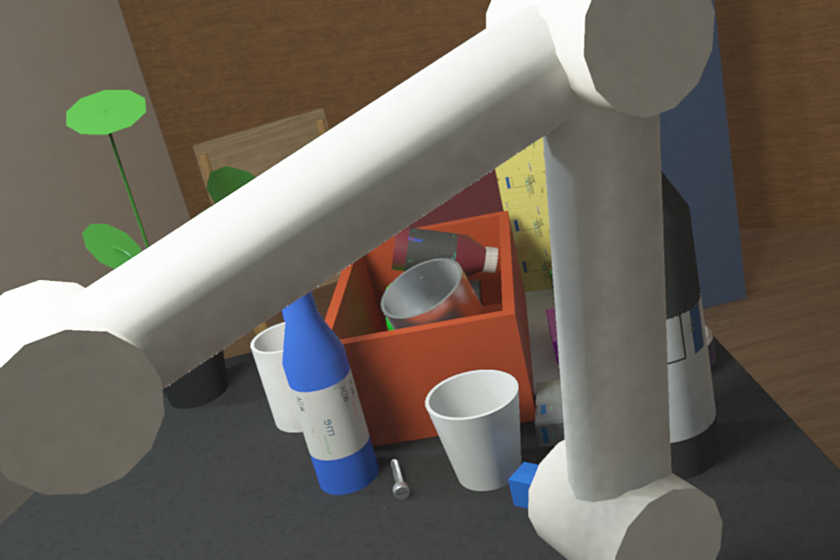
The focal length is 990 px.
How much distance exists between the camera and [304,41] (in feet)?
13.698

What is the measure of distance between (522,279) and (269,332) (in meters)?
0.349

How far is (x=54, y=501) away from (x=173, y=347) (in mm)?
656

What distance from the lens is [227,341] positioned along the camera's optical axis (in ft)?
1.713

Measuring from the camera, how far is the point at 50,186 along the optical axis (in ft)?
13.778

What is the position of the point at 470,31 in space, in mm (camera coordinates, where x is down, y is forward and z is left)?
(-954, 3815, -193)

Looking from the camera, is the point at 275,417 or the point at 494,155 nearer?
the point at 494,155

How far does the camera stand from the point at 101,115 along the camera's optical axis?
0.980 meters

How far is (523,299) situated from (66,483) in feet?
2.533

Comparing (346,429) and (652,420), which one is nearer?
(652,420)

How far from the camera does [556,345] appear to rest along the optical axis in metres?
1.081

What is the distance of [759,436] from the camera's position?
0.892 m

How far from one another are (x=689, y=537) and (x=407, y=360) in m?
0.408

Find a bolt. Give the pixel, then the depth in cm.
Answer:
(400, 486), 92.0 cm

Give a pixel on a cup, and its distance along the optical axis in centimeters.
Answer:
(483, 437), 87.6 centimeters

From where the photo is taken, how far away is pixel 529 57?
51.7 cm

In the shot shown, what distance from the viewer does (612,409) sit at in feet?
1.951

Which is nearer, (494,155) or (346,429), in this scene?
(494,155)

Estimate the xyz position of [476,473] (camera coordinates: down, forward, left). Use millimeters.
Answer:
(176, 900, -51)
